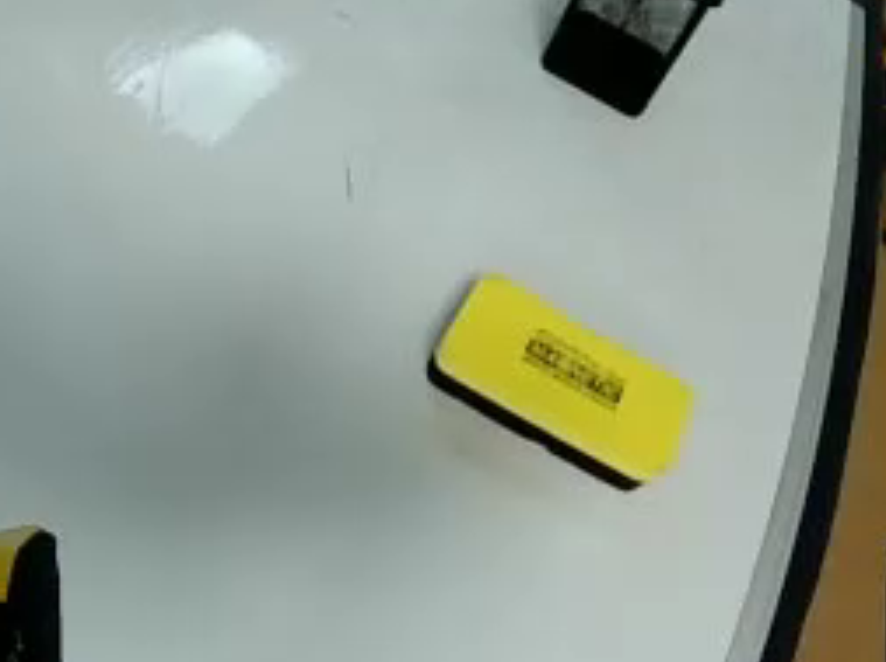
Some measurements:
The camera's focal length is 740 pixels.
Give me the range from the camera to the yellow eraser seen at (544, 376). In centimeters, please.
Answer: 30
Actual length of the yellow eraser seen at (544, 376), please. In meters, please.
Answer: 0.11
